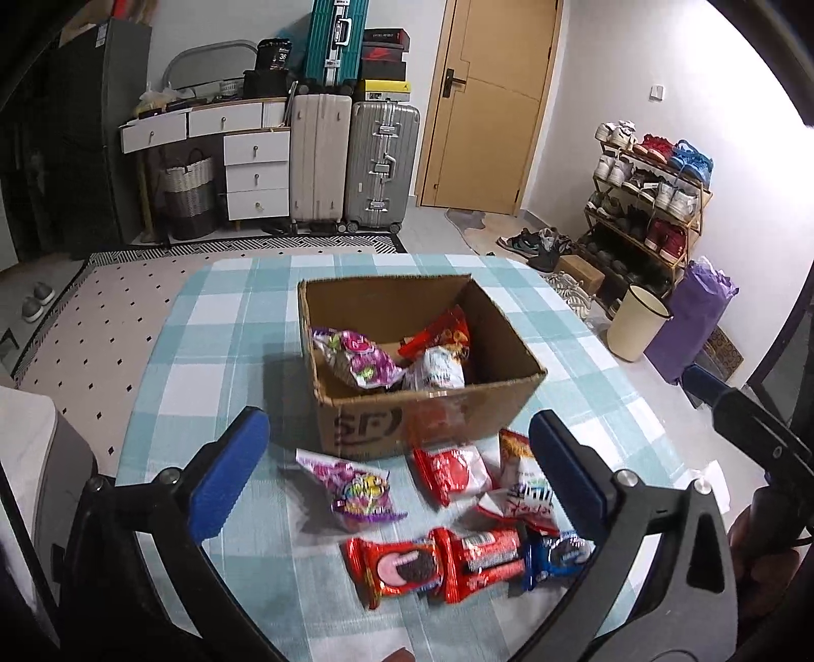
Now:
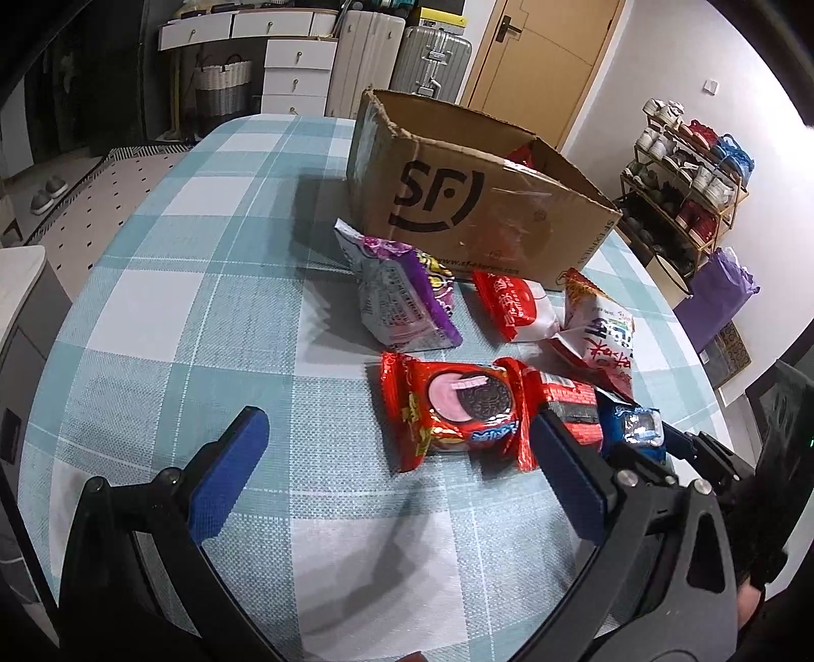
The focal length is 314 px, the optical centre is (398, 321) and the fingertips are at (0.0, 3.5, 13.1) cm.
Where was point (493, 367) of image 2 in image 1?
[425, 542]
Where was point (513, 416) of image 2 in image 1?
[439, 575]
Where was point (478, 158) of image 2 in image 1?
[393, 401]
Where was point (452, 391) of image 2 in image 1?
[393, 566]
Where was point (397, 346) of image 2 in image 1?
[357, 531]
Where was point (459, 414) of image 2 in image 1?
[398, 581]
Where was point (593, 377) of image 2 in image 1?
[520, 520]
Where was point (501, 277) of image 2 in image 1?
[436, 455]
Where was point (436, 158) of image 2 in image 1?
[357, 410]
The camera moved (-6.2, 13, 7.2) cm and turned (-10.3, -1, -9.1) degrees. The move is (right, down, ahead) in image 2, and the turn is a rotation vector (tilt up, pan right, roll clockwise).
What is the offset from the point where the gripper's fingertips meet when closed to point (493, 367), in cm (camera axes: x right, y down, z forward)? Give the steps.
Match in image 1: (425, 542)
Lens distortion: too large to triangulate
Depth ≈ 19.6 cm
Right of the camera ≈ 6.2 cm
Down from the camera ≈ 3.0 cm
From the fingertips = (right, down, depth) − fingertips = (6.2, 3.0, 19.6) − (0.0, 3.5, 13.1) = (6.2, -0.5, 6.5) cm
Is that point where the fingertips would close? no
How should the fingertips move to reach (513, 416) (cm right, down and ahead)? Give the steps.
Match in image 1: (439, 575)
Lens distortion: too large to triangulate
Depth ≈ 17.1 cm
Right of the camera ≈ 6.8 cm
Down from the camera ≈ 5.7 cm
From the fingertips = (right, down, depth) − fingertips = (6.8, 5.7, 17.1) − (0.0, 3.5, 13.1) = (6.8, 2.2, 4.0) cm
Is that point where the fingertips would close? no
